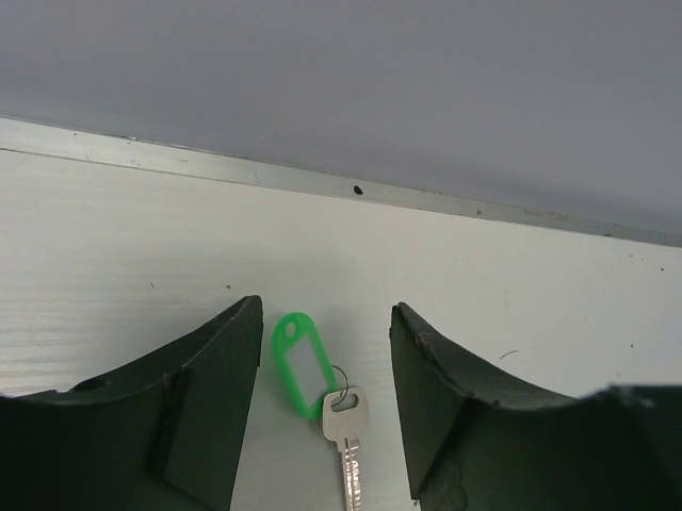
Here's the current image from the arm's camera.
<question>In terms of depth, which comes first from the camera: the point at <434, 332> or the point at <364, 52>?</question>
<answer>point at <434, 332></answer>
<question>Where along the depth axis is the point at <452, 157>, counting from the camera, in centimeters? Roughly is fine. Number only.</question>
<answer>21</answer>
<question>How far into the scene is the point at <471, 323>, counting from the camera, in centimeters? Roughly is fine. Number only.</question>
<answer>22</answer>
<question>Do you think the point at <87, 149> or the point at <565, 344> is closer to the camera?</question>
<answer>point at <87, 149></answer>
